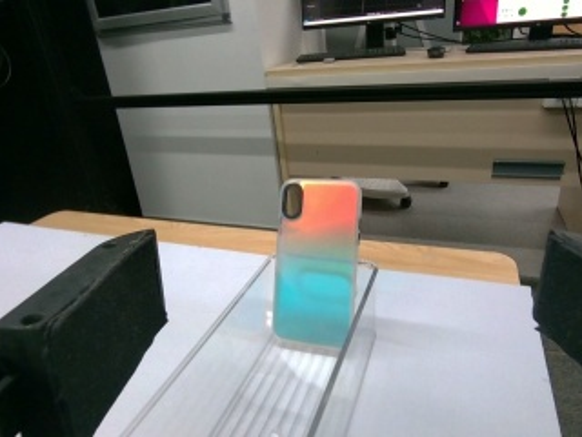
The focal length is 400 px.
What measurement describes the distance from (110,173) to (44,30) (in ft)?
1.77

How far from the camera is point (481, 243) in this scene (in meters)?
1.62

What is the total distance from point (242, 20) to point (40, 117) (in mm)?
837

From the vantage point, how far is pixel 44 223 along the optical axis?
74.0 centimetres

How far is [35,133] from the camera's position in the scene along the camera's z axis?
1504mm

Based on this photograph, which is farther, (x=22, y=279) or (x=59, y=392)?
(x=22, y=279)

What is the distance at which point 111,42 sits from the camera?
1.65 m

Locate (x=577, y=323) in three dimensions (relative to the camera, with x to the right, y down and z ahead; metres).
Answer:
(0.058, 0.021, 0.077)

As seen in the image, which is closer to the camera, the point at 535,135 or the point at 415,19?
the point at 535,135

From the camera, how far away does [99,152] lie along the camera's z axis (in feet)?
5.26

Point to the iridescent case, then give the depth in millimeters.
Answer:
(319, 264), 343 millimeters

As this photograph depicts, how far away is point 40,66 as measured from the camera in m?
1.42

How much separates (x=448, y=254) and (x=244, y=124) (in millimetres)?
1255

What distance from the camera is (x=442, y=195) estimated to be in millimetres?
2077

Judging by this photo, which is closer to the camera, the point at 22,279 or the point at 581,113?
the point at 22,279

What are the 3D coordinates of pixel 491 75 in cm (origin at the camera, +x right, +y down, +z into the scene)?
(61.2, -43.4, 116.4)

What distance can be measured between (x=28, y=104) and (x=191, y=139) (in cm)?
59.0

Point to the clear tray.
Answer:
(228, 383)

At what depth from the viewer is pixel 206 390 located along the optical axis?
27.7cm
